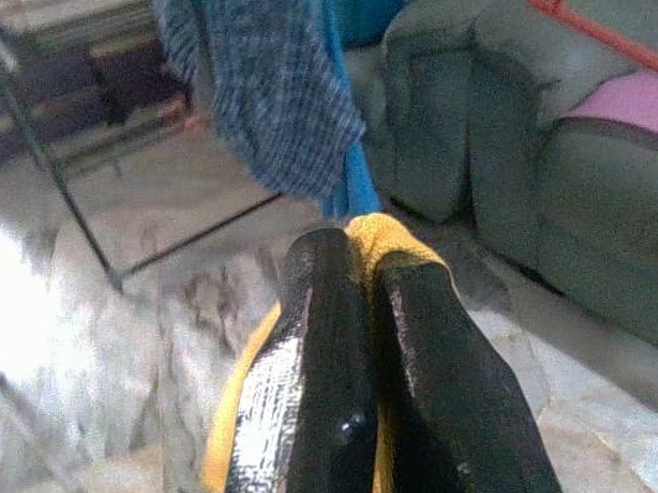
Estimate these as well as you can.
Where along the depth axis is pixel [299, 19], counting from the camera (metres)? approximately 0.662m
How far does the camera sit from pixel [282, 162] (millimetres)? approximately 827mm
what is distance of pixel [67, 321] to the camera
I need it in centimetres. approximately 119.7cm
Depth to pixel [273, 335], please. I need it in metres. approximately 0.070m
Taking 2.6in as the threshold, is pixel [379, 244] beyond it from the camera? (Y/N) Y
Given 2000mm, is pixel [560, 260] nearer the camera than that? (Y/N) Y
